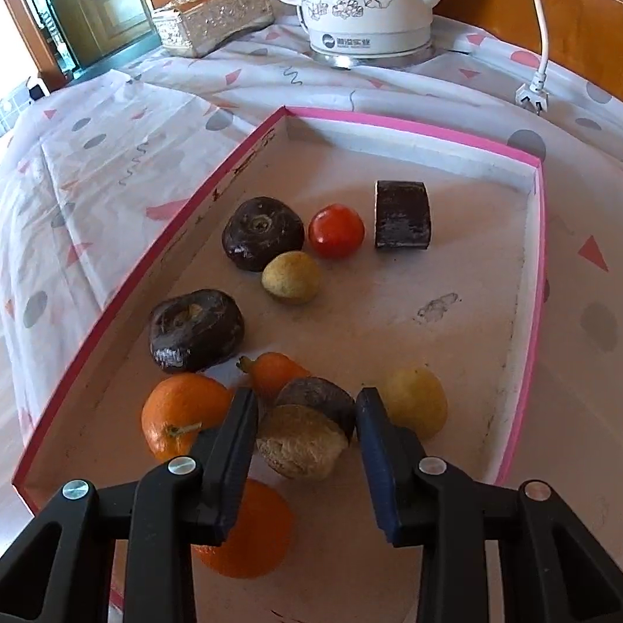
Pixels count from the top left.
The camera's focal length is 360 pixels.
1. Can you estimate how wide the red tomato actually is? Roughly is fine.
1 inch
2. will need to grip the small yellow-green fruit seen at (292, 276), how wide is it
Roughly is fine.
1 inch
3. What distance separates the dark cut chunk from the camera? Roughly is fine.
6 inches
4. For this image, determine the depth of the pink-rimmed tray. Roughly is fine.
6 inches
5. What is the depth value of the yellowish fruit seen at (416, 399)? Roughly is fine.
5 inches
